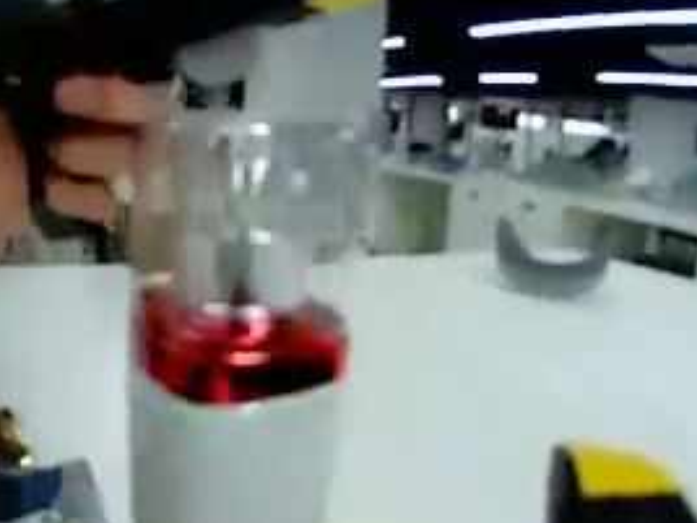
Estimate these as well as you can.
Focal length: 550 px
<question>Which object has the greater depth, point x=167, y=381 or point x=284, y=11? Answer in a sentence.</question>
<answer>It would be point x=284, y=11.</answer>
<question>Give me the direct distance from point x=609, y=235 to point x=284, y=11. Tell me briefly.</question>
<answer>284.1 centimetres</answer>
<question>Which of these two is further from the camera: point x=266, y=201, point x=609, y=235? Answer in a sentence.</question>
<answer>It would be point x=609, y=235.</answer>
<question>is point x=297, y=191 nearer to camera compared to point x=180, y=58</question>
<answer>yes</answer>
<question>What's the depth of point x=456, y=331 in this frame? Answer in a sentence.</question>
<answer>The depth is 52.1 centimetres.</answer>
